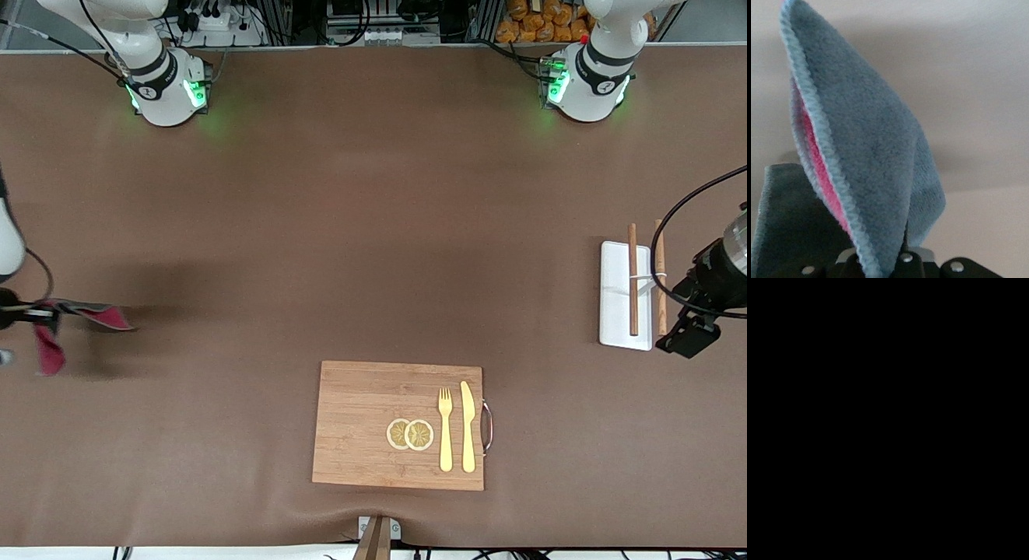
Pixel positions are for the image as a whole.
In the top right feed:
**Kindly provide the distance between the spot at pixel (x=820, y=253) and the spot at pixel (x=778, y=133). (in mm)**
118 millimeters

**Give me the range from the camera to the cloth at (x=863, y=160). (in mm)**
119 millimeters

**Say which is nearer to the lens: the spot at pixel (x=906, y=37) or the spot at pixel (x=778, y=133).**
the spot at pixel (x=906, y=37)

